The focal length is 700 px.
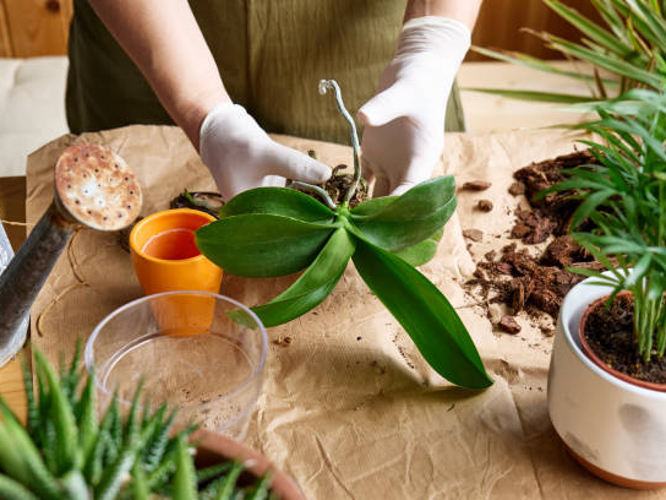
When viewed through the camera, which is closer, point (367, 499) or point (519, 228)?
point (367, 499)

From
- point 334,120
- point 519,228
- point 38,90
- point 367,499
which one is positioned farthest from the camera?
point 38,90

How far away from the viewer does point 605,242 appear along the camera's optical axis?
0.52 meters

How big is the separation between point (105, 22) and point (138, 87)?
23cm

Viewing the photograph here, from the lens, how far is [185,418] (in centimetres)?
58

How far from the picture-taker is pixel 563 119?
2.11 metres

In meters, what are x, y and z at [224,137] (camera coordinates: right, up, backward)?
(-0.15, 0.15, -0.96)

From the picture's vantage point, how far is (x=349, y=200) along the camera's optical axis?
88 centimetres

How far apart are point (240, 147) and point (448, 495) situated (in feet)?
1.69

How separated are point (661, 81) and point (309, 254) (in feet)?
1.30

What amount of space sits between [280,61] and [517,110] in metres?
1.22

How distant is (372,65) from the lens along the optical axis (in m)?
1.21

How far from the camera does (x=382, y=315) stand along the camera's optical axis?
0.88 meters

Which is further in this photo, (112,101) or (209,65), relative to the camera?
(112,101)

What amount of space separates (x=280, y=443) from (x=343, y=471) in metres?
0.07

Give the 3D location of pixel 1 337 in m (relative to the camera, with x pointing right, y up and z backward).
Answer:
(-0.33, -0.09, -0.72)

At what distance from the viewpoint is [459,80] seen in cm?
225

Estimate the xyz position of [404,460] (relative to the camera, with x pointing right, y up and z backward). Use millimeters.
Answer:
(72, -212, -710)

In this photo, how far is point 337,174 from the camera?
0.98 meters

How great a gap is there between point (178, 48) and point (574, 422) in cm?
72

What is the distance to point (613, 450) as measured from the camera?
0.63 metres

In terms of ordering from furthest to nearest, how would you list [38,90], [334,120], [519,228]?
[38,90] → [334,120] → [519,228]
